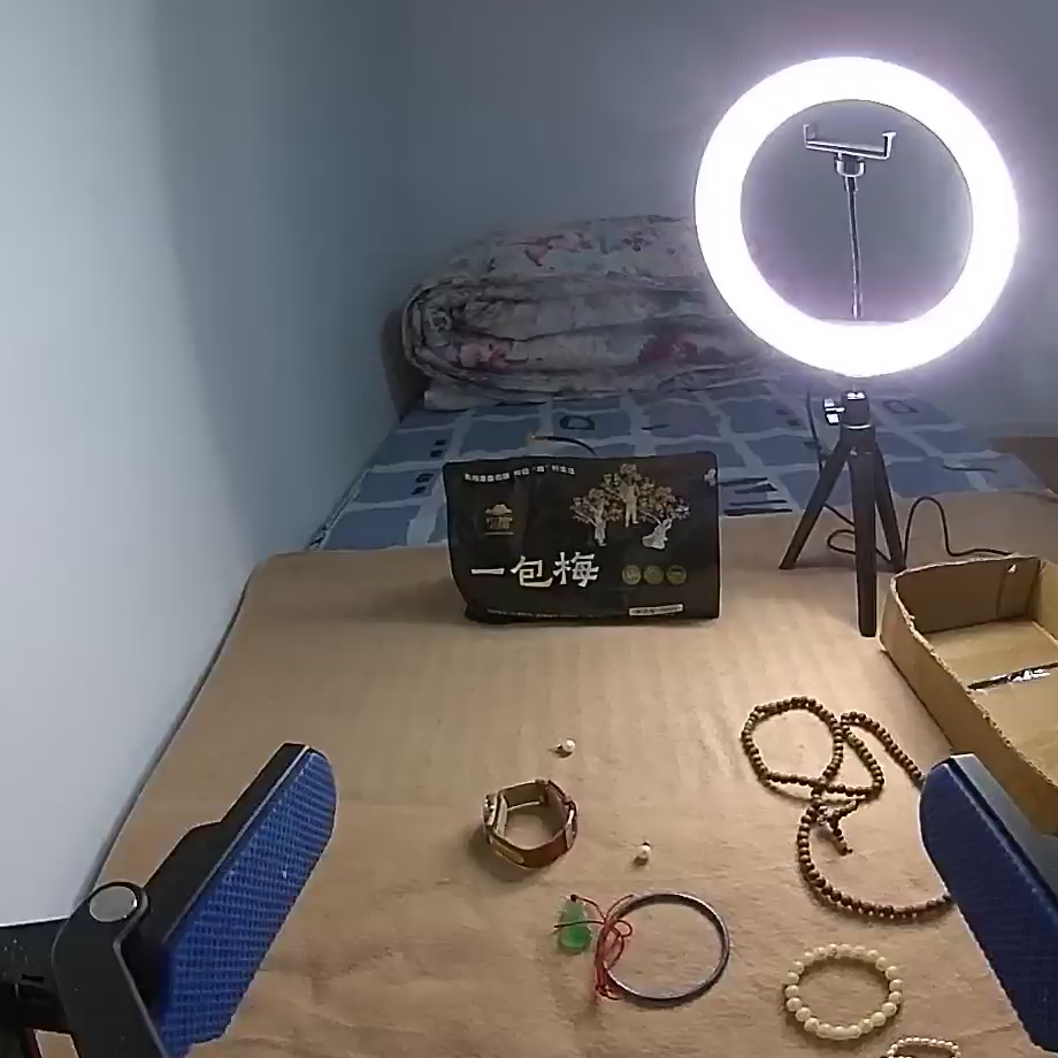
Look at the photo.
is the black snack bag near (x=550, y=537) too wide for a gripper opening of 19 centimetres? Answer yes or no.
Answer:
no
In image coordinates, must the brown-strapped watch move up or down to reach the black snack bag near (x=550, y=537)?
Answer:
up
